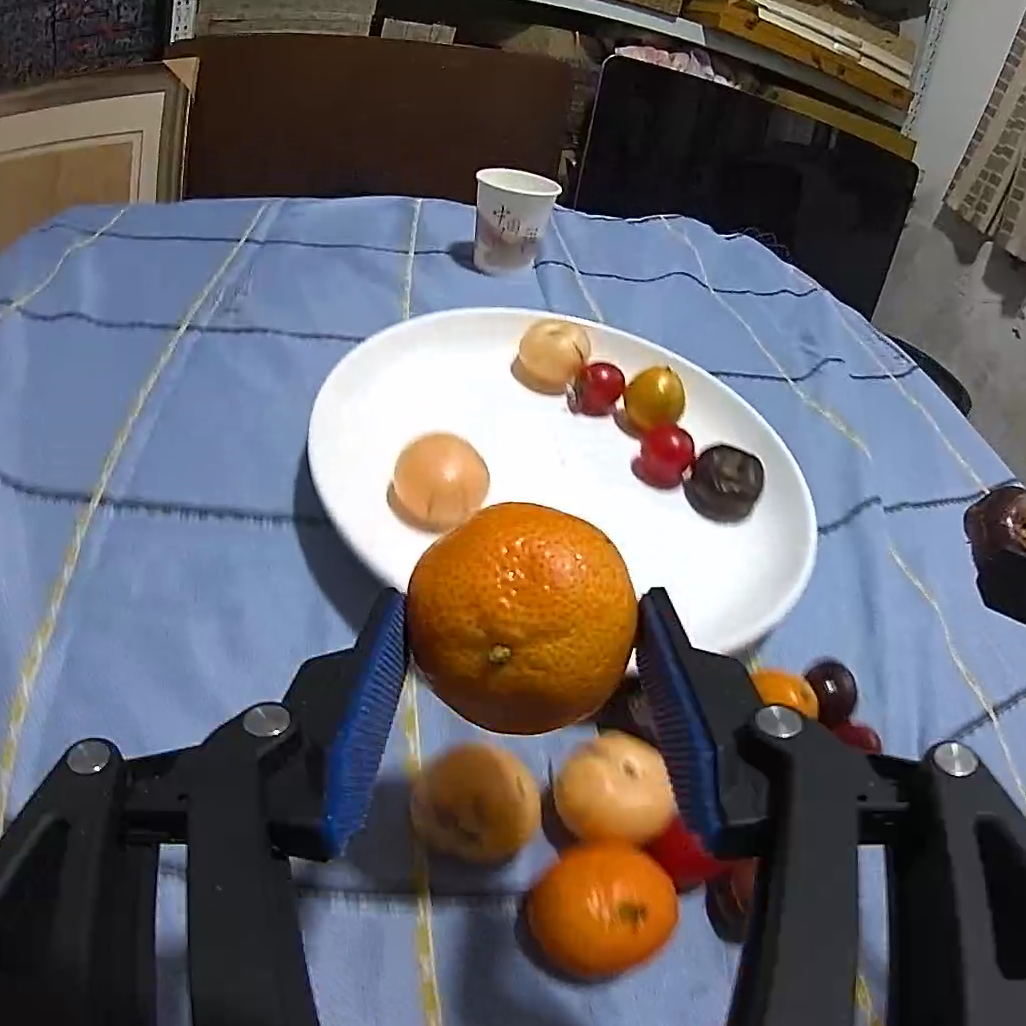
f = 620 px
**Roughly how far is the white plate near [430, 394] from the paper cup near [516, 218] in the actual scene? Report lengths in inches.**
8.5 inches.

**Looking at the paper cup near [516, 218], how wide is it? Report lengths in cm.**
6.1 centimetres.

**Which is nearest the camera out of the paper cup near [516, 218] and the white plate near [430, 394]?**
The white plate.

